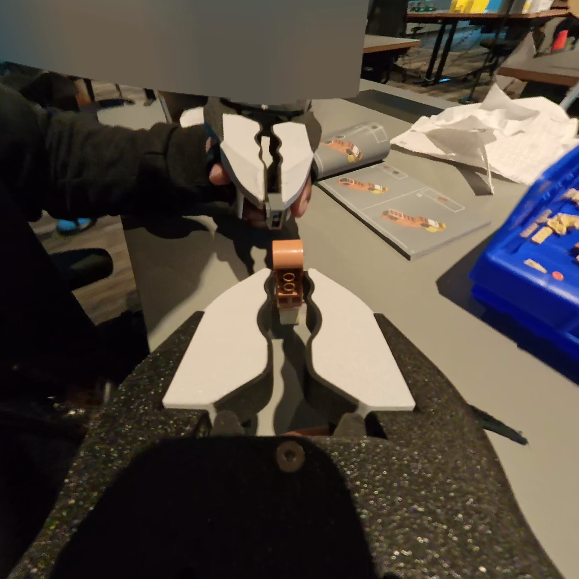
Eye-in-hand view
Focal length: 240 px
1. Where along the depth axis is pixel x=542, y=6, counting from the camera?
A. 1.311 m
B. 10.657 m
C. 5.300 m
D. 2.636 m
D
2. In this picture, how far from the camera is pixel x=322, y=433?
A. 0.256 m
B. 0.433 m
C. 0.152 m
C
3. Work out how far pixel x=90, y=472 is from the camera's viewpoint.
A. 0.020 m
B. 0.050 m
C. 0.031 m
B
4. Which sits further from the lens, pixel x=35, y=448 or pixel x=464, y=418?
A. pixel x=464, y=418
B. pixel x=35, y=448
B
5. Pixel x=238, y=292 is how far from the camera?
A. 0.226 m
B. 0.105 m
C. 0.049 m
D. 0.484 m
B
6. Find the depth of pixel x=28, y=388.
A. 0.245 m
B. 0.106 m
C. 0.161 m
C
7. what is distance between pixel x=90, y=472 and pixel x=238, y=292
A. 0.046 m
B. 0.069 m
B
